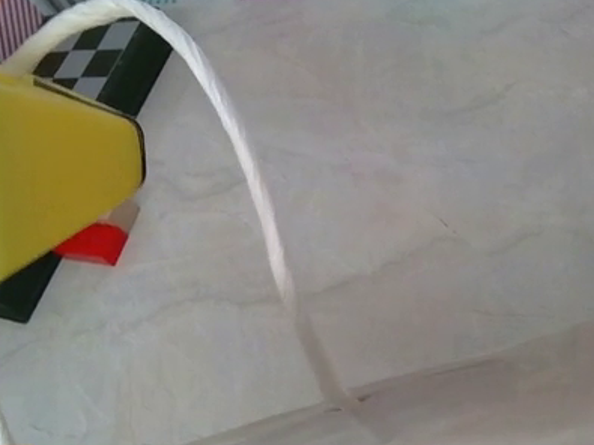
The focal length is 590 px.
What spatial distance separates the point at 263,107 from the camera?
58.0 centimetres

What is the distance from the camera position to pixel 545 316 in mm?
375

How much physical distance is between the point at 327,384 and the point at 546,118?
26.7 centimetres

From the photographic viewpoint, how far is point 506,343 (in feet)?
1.232

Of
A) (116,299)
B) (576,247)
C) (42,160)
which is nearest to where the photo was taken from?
(42,160)

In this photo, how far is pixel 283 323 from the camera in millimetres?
446

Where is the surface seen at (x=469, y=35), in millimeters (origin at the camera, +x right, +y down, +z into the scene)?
(156, -168, 530)

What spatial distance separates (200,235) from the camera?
0.525 metres

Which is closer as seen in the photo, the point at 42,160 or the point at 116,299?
the point at 42,160

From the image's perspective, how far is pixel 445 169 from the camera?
1.524ft

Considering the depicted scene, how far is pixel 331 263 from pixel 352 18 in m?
0.276

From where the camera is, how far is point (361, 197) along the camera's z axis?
481mm

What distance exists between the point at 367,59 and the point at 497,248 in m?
0.240

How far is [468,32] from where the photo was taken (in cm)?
53.3

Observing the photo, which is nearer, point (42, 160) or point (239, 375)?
point (42, 160)

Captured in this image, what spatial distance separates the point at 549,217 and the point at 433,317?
0.361 ft

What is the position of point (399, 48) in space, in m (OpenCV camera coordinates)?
(0.096, -0.161, 0.554)

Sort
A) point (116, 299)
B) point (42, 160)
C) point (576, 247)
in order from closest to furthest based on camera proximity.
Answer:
point (42, 160) → point (576, 247) → point (116, 299)

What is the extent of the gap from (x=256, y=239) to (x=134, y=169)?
0.374m

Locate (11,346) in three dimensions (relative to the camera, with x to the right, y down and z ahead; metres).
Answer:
(-0.256, 0.112, 0.539)

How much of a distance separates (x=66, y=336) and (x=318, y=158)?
0.268m

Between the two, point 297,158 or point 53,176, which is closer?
point 53,176

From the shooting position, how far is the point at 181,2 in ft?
2.384
